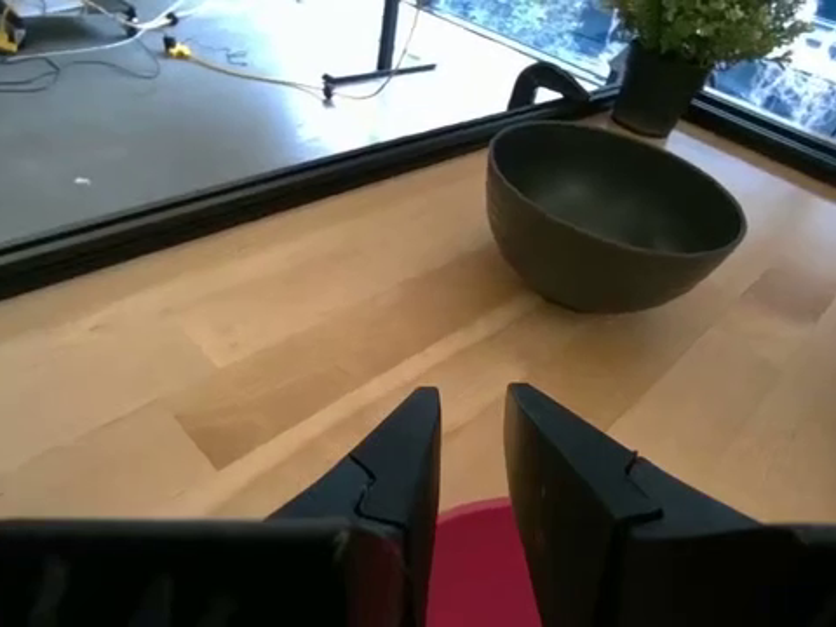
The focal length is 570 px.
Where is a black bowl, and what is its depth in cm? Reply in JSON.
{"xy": [613, 220], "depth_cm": 39.4}
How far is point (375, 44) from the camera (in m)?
3.223
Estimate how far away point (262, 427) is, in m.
0.249
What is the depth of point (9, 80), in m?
2.146
